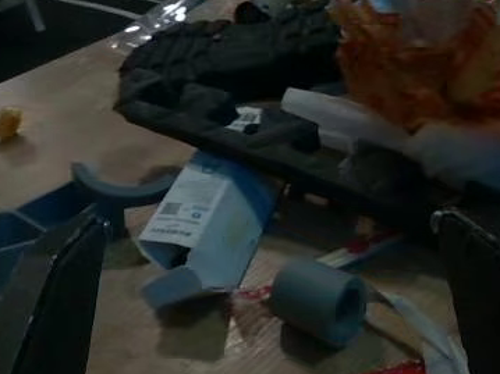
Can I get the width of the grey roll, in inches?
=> 1.6 inches
